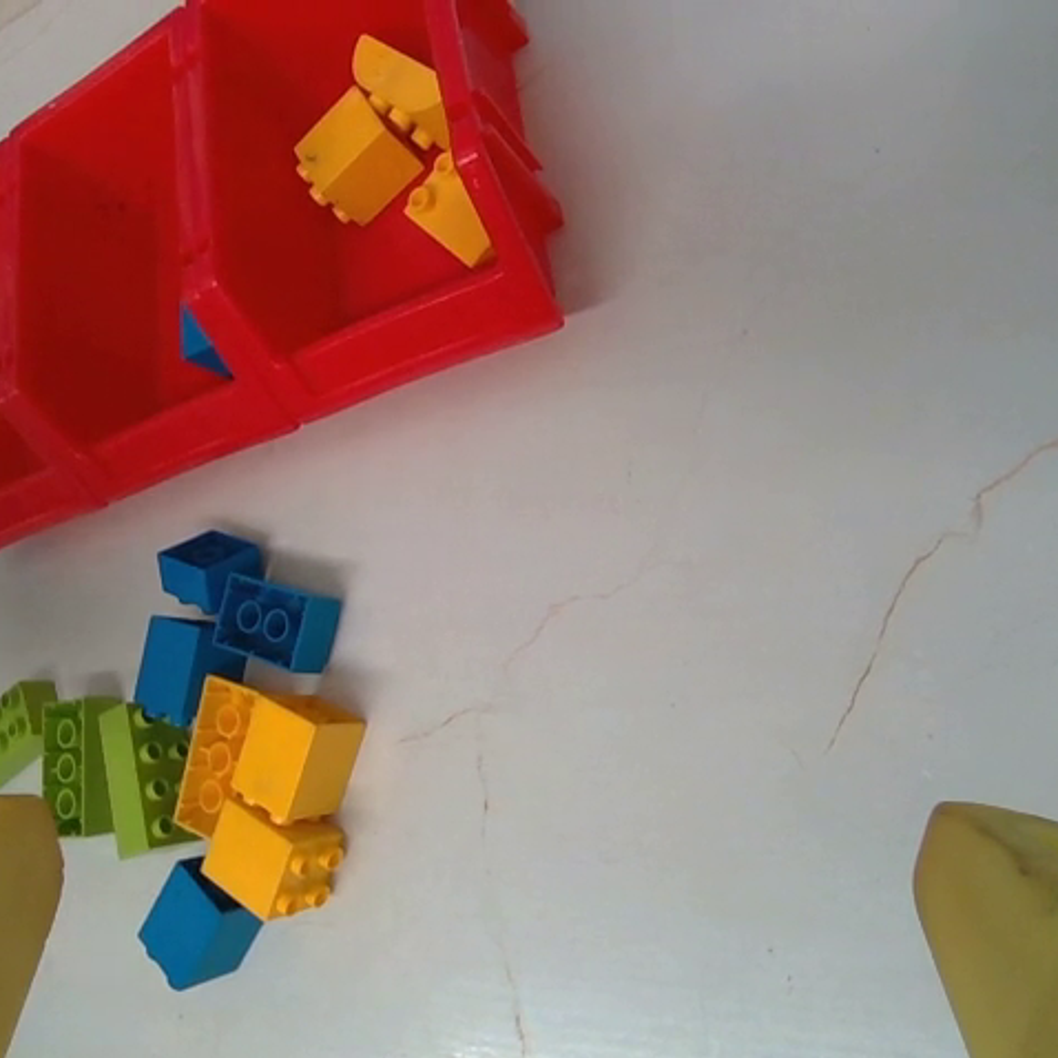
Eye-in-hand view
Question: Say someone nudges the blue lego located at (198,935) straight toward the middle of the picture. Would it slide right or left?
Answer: right

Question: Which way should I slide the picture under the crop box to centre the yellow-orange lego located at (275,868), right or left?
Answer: right

